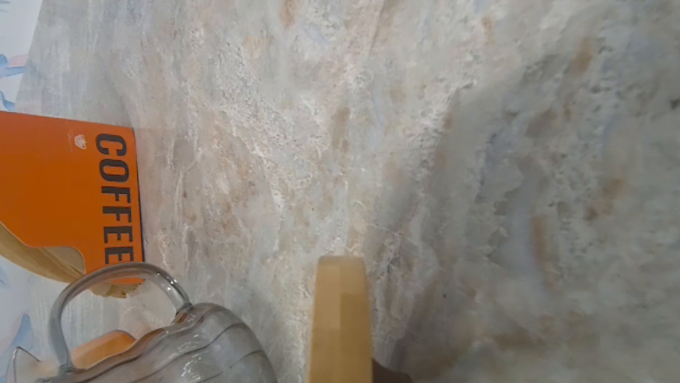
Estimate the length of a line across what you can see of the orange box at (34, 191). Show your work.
True size ≈ 9.7 cm
Opposite edges: (26, 266), (44, 117)
Apparent size = √((44 - 26)² + (266 - 117)²) = 150 px
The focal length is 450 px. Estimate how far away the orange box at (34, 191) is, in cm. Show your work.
Distance = focal length × true size / apparent size = 450 × 9.7 / 150 = 29.1 cm
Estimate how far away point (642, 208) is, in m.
0.109
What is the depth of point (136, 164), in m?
0.343
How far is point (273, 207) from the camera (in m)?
0.220
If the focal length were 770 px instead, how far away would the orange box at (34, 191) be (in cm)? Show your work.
Distance = focal length × true size / apparent size = 770 × 9.7 / 150 = 49.8 cm
